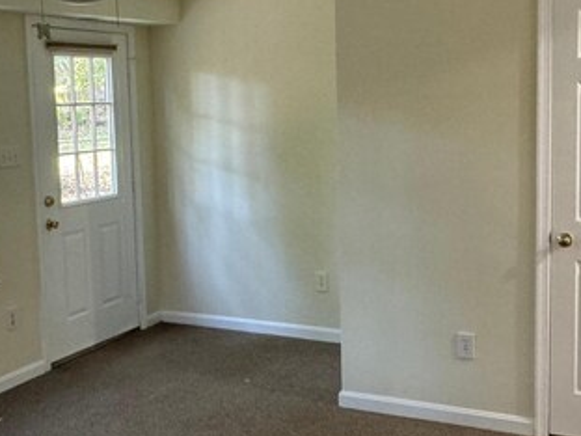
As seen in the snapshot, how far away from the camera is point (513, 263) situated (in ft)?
11.4

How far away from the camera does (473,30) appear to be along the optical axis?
340cm

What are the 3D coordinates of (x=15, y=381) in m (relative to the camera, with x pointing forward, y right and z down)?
(4.29, -1.49, 0.88)

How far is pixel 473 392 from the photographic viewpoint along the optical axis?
365 cm

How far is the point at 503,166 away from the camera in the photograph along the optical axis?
343cm

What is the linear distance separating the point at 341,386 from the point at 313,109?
5.52ft

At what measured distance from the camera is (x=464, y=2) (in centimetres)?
340

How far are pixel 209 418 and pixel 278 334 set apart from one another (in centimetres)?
137

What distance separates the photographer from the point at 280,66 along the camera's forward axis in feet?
15.9

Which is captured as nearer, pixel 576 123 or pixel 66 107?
pixel 576 123

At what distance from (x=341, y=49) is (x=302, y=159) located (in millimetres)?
1302

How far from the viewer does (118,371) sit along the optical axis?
14.8 ft

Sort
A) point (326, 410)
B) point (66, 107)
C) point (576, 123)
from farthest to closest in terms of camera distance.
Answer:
1. point (66, 107)
2. point (326, 410)
3. point (576, 123)

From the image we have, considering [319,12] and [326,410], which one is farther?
[319,12]

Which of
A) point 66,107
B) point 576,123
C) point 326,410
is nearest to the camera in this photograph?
point 576,123

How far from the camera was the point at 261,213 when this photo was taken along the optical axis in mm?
5084

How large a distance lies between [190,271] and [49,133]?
144 centimetres

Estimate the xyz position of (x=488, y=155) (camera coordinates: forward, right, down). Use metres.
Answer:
(3.45, 0.85, -0.27)

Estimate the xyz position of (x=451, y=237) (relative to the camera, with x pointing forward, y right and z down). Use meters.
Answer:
(3.58, 0.72, 0.09)

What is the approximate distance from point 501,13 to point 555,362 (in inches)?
59.0

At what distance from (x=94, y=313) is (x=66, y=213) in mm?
691

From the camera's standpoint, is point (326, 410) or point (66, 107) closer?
point (326, 410)

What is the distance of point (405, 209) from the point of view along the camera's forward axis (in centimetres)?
366
